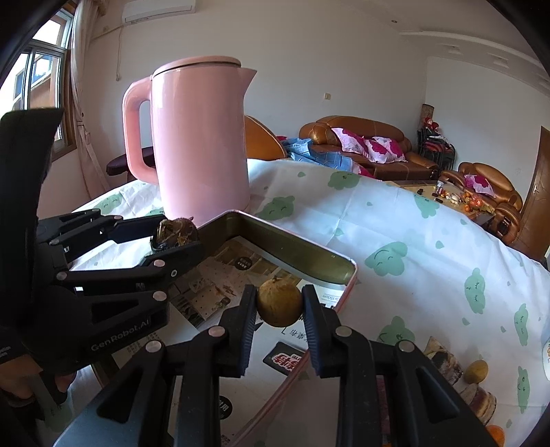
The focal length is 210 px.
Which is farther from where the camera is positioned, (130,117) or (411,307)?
(130,117)

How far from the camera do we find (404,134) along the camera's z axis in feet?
9.908

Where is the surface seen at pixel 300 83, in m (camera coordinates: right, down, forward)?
(0.284, -1.885, 2.074)

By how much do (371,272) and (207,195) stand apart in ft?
0.722

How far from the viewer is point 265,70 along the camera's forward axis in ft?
6.074

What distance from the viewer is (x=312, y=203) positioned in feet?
0.997

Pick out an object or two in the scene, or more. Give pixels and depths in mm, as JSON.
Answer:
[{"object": "small tan fruit", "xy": [280, 303], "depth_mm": 104}, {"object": "cloud-patterned tablecloth", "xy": [395, 213], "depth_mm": 259}]

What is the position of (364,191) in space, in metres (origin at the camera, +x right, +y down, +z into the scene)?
(0.127, -0.066, 0.286)

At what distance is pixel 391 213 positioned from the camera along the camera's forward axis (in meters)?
0.262

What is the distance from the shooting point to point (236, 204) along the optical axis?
0.284 meters

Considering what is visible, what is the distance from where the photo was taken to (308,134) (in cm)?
225.5

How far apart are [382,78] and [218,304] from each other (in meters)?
3.764

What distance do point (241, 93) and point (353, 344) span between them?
0.276 metres

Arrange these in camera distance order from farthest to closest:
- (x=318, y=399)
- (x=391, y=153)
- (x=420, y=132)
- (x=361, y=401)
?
(x=420, y=132) > (x=391, y=153) > (x=318, y=399) > (x=361, y=401)

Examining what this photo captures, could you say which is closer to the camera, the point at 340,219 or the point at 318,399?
the point at 318,399

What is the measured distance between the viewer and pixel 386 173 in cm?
202.4

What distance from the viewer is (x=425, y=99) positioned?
2804mm

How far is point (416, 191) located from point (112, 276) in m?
1.752
